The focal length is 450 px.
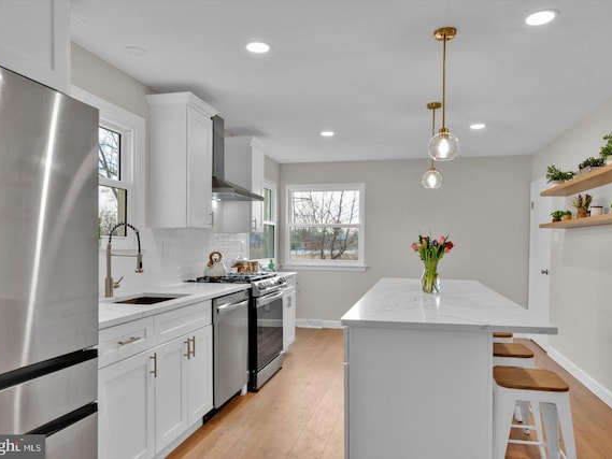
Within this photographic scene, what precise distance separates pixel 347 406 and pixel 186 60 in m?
2.35

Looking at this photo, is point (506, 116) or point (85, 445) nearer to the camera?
point (85, 445)

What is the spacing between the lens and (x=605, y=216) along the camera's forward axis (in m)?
3.18

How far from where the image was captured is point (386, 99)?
371 cm

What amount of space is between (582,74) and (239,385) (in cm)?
346

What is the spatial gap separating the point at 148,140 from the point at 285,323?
2420 millimetres

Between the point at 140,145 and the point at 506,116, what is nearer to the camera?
the point at 140,145

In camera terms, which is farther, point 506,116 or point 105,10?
point 506,116

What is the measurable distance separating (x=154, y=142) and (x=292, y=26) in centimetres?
151

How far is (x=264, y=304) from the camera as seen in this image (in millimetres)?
3970

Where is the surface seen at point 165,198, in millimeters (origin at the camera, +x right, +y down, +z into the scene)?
(-1059, -235, 3376)

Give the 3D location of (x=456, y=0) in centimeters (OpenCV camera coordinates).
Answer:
(74, -113, 218)

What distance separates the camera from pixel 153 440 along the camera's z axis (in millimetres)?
2451

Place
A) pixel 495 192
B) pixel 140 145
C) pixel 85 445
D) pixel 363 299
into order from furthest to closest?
1. pixel 495 192
2. pixel 140 145
3. pixel 363 299
4. pixel 85 445

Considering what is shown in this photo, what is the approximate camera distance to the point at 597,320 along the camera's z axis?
12.3 feet

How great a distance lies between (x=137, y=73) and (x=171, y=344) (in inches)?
74.8

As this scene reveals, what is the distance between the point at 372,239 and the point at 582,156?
9.52 feet

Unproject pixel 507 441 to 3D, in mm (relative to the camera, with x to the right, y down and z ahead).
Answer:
(907, 955, 1991)

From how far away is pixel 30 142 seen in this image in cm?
140

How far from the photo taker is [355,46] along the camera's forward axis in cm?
271

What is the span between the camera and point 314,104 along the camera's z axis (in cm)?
387

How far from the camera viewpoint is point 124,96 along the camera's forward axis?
315 centimetres

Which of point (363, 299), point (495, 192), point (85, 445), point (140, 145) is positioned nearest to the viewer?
point (85, 445)
